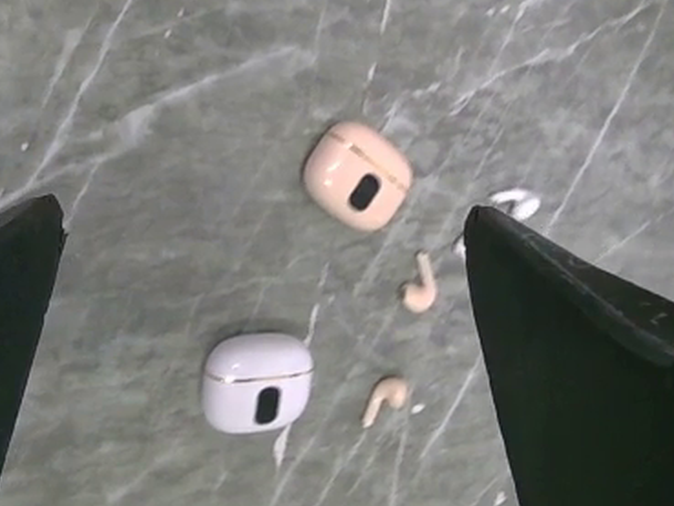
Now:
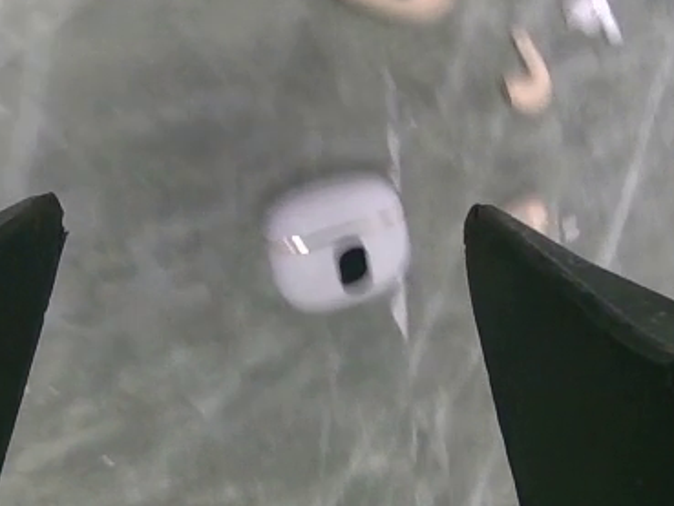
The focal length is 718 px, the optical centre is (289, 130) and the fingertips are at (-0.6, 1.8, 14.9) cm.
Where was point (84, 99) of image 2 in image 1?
[106, 223]
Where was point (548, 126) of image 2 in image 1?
[422, 323]
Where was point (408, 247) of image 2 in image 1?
[307, 395]
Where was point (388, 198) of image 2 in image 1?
[304, 355]
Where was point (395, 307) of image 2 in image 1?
[278, 441]
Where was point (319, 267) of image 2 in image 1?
[241, 397]
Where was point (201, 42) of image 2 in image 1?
[203, 203]
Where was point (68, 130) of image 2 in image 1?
[85, 243]
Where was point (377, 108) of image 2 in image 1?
[311, 283]
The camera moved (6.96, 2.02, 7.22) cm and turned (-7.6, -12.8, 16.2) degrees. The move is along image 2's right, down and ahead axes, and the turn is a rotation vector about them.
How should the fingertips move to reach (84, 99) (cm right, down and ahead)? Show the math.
In image 1: (106, 223)
Lens distortion: small
With the camera's turn undone = (106, 223) rotated by (7.6, 12.8, -16.2) degrees = (288, 150)
Parallax in x = 288 − 84 = 204 px
Pixels from centre = 288 − 289 = -1 px
Depth = (focal length × move right − pixels from centre × move ahead) / parallax = (718 × 6.96 − (-1) × 7.22) / 204 = (4997.28 − (-7.22)) / 204 = 5004.5 / 204 = 24.5 cm
Right of the camera = (x − centre x) × depth / focal length = (84 − 289) × 24.5 / 718 = -7.0 cm
Down from the camera = (y − centre y) × depth / focal length = (99 − 130) × 24.5 / 718 = -1.1 cm
From the fingertips = (right, down, depth) − fingertips = (-7.0, -1.1, 24.5) − (-0.6, 1.8, 14.9) = (-6.4, -2.9, 9.6) cm
Between the fingers? no
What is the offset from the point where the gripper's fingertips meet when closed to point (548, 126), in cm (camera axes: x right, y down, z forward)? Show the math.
In image 1: (422, 323)
Lens distortion: small
With the camera's turn undone = (422, 323) rotated by (7.6, 12.8, -16.2) degrees = (630, 165)
Parallax in x = 630 − 548 = 82 px
Pixels from centre = 630 − 289 = 341 px
Depth = (focal length × move right − pixels from centre × move ahead) / parallax = (718 × 6.96 − 341 × 7.22) / 82 = (4997.28 − 2462.02) / 82 = 2535.26 / 82 = 30.9 cm
Right of the camera = (x − centre x) × depth / focal length = (548 − 289) × 30.9 / 718 = 11.1 cm
Down from the camera = (y − centre y) × depth / focal length = (126 − 130) × 30.9 / 718 = -0.2 cm
From the fingertips = (right, down, depth) − fingertips = (11.1, -0.2, 30.9) − (-0.6, 1.8, 14.9) = (11.7, -2.0, 16.0) cm
Between the fingers? no
